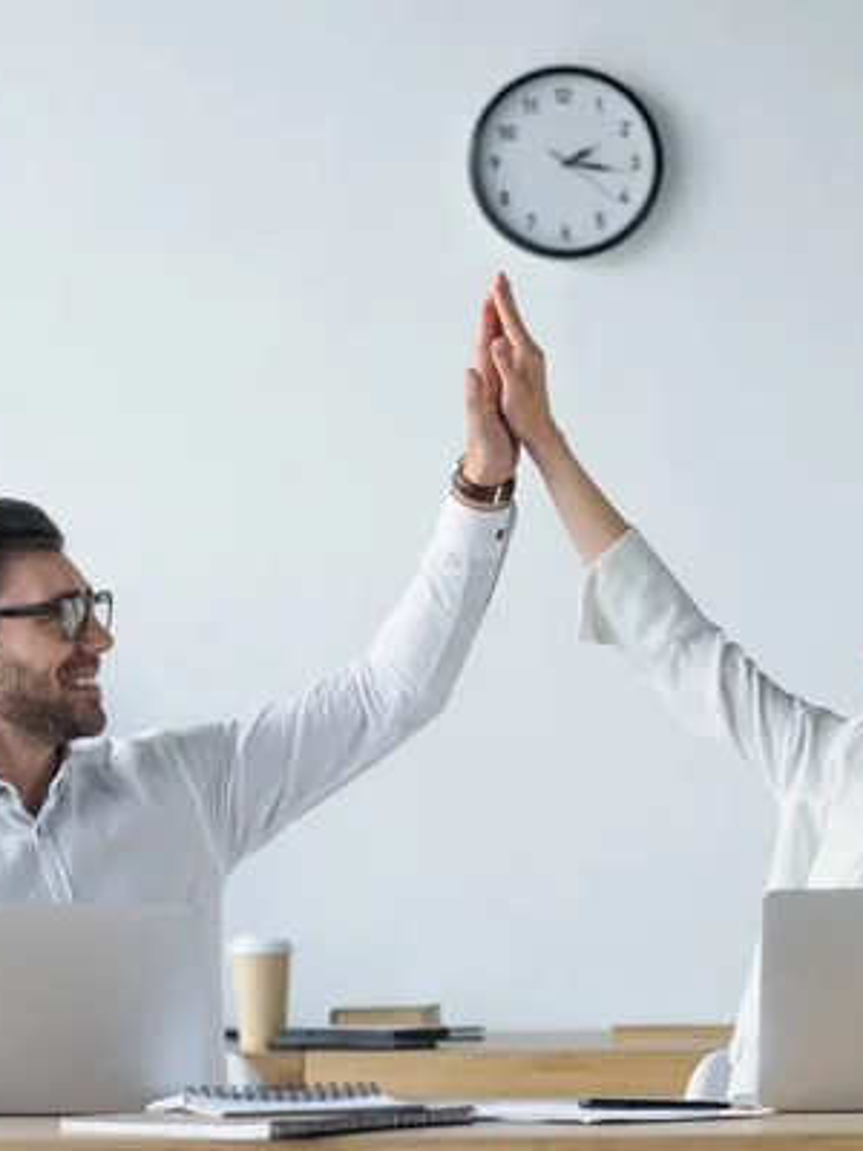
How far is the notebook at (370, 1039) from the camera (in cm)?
373.6
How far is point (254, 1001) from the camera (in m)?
4.098
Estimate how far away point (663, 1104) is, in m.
2.227
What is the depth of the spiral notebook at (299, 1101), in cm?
214.1
